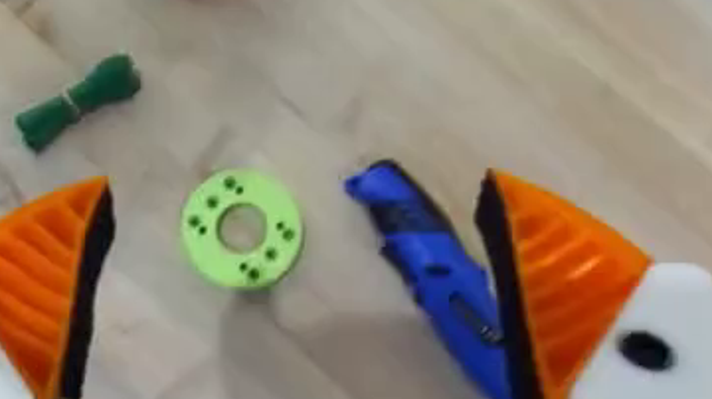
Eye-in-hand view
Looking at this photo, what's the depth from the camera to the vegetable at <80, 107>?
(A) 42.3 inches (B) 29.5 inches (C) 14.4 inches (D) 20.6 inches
(D)
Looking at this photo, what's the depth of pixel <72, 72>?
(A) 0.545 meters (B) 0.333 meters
(A)
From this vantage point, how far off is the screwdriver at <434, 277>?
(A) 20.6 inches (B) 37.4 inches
(A)
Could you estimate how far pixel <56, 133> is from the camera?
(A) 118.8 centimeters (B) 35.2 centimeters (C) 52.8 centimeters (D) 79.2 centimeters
(C)
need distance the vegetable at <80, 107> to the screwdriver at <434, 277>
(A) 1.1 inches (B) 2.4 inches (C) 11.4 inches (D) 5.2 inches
(C)
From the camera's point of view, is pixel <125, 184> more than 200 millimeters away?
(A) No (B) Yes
(B)
